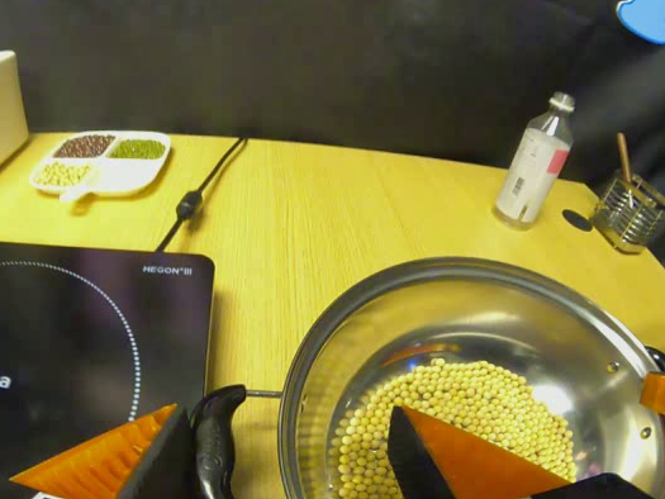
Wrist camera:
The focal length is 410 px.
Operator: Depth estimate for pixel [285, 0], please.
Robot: 40.3 cm.
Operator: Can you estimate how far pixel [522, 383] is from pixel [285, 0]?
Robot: 50.9 cm.
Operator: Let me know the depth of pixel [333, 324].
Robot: 20.6 cm.
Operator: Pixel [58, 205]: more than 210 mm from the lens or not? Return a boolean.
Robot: True
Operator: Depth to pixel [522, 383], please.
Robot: 25.2 cm.
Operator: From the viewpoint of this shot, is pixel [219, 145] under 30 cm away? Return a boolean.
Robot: False
